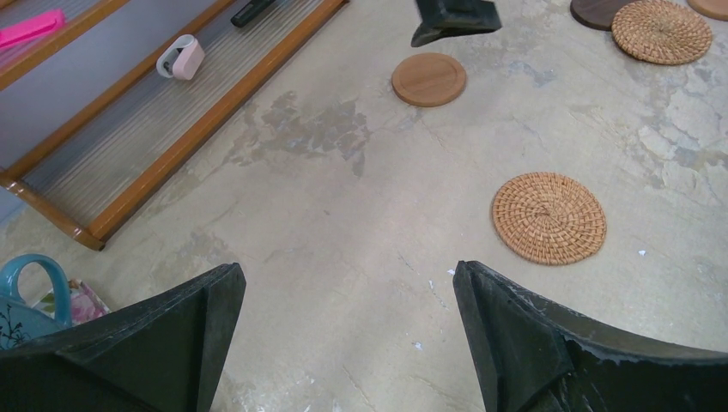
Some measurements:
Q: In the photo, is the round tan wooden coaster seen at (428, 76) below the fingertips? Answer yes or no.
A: No.
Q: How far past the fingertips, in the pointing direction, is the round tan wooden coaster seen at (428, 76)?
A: Ignoring sideways offset, the round tan wooden coaster seen at (428, 76) is ahead of the fingertips along the approach axis by 34.3 cm.
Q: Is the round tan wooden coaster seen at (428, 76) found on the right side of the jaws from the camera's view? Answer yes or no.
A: yes
